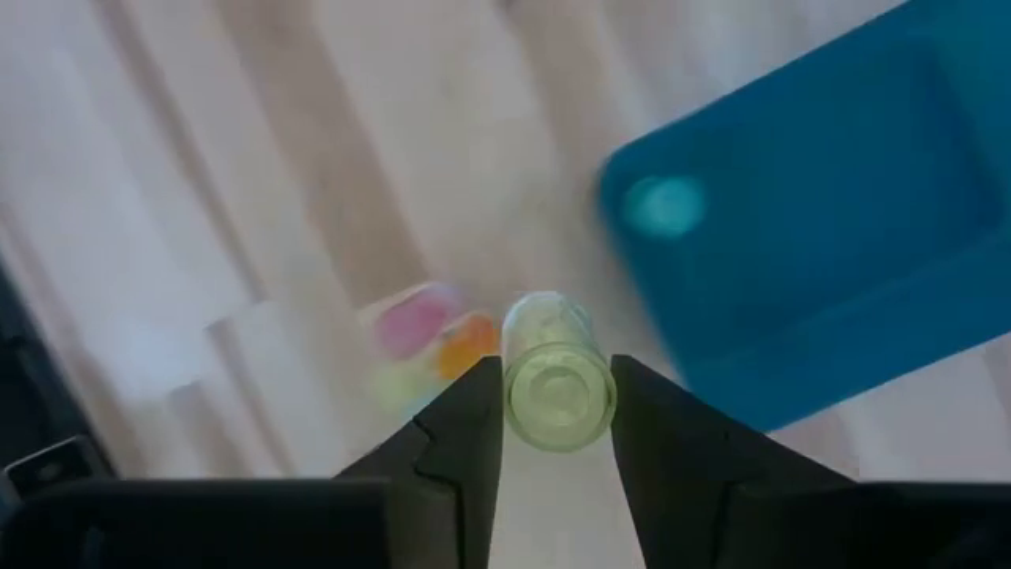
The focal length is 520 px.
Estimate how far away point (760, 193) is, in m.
0.253
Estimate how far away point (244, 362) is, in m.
0.291
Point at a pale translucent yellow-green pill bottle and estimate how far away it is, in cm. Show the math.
Position in the image: (556, 388)
Opposite edges: (505, 375), (609, 368)
Apparent span = sqrt((609 - 505)^2 + (375 - 368)^2) = 104 px
Real span ≈ 2.0 cm
Depth = focal length * real span / apparent span = 520 * 2.0 / 104 = 10.0 cm
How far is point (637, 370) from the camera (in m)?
0.099
